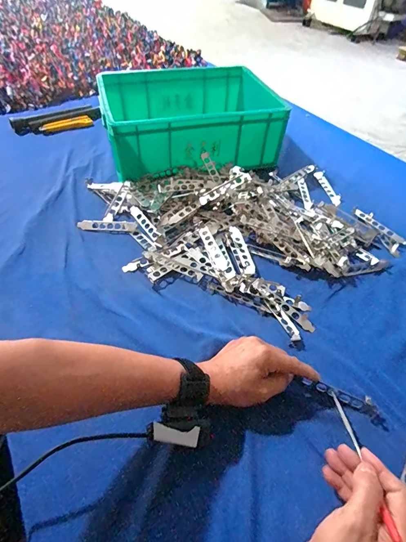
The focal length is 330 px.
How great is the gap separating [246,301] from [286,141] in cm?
59.2

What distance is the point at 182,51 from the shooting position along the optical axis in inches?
55.16

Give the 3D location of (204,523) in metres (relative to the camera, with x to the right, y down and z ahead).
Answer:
(0.002, 0.264, 0.341)

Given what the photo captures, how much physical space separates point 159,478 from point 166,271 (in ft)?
1.001

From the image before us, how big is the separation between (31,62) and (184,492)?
4.913 ft

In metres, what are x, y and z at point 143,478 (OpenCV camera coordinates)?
(-0.067, 0.232, 0.365)

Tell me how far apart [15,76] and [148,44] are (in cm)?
65.8

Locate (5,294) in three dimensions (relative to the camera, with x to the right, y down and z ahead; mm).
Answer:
(-321, 39, 529)

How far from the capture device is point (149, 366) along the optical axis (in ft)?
1.114

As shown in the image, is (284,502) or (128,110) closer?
(284,502)

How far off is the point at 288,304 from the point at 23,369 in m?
0.391

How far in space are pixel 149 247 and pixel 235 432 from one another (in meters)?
0.346

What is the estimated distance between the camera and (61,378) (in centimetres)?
27.2

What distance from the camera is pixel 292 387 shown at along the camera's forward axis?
16.92 inches

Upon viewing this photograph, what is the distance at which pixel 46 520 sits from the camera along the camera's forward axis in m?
0.335

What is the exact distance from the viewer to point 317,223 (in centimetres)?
63.2

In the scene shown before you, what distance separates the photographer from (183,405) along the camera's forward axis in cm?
37.1

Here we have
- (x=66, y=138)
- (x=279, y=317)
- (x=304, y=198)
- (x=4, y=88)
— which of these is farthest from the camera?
(x=4, y=88)

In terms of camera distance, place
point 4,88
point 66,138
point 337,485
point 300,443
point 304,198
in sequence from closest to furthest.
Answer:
point 337,485, point 300,443, point 304,198, point 66,138, point 4,88

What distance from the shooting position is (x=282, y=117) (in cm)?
74.1

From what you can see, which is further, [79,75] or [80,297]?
[79,75]

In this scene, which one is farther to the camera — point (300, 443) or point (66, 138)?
point (66, 138)

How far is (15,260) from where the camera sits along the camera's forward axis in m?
0.582
